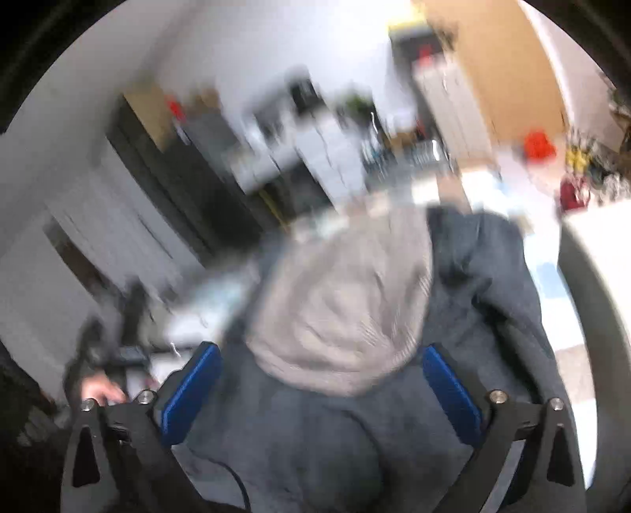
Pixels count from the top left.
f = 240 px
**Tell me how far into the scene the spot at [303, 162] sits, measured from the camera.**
Depth: 146 centimetres.

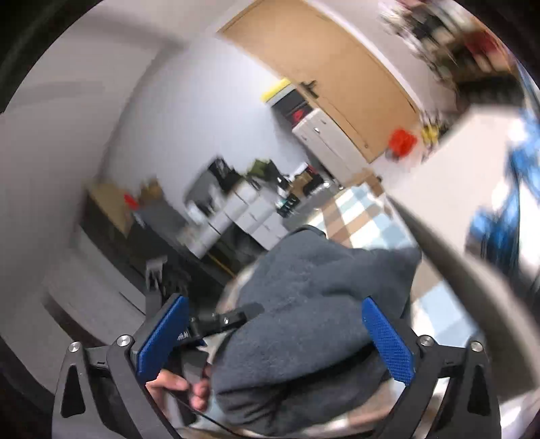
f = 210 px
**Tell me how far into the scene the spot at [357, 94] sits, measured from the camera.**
Depth: 143 centimetres.

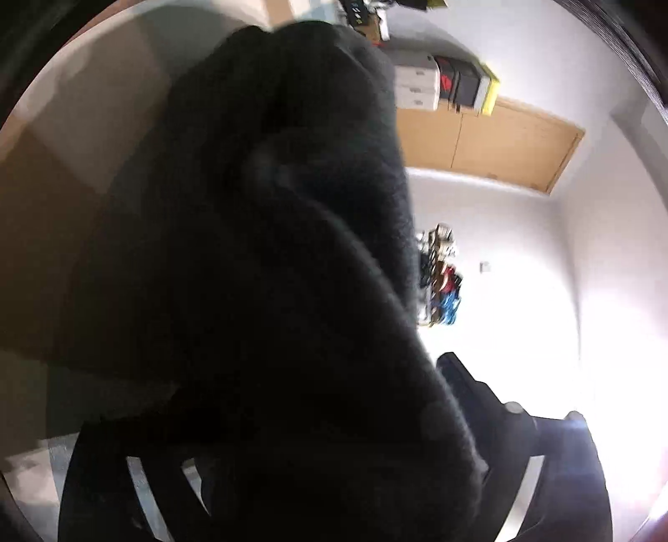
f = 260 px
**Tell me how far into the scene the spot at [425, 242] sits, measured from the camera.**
Depth: 162 centimetres.

